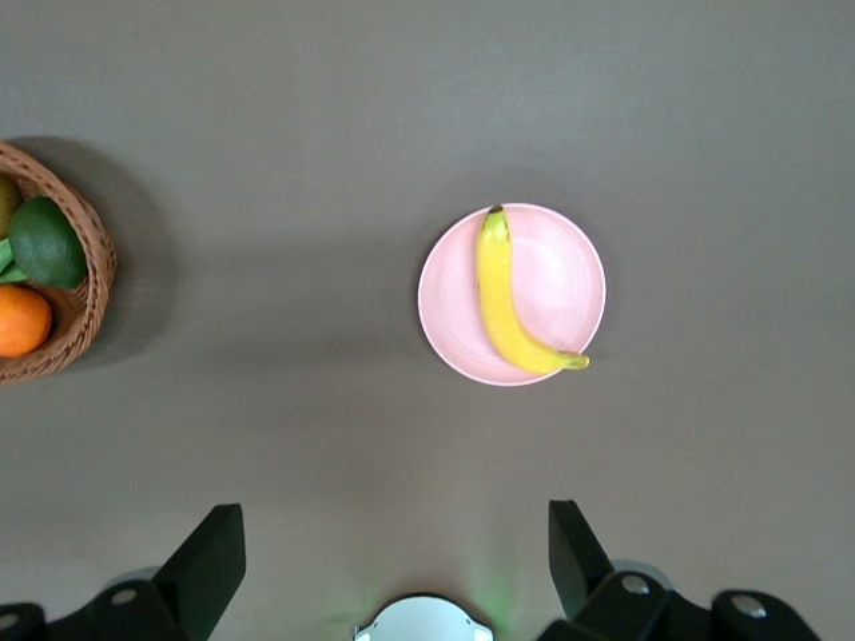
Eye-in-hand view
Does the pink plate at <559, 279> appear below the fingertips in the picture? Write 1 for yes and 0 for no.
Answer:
0
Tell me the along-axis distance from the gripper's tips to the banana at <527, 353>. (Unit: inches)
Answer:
15.7 in
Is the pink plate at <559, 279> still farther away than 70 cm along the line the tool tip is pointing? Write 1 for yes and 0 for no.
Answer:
0
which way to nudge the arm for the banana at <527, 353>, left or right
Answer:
right
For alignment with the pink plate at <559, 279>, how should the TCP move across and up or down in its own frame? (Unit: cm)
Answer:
15.5 cm to the right, then 5.9 cm up
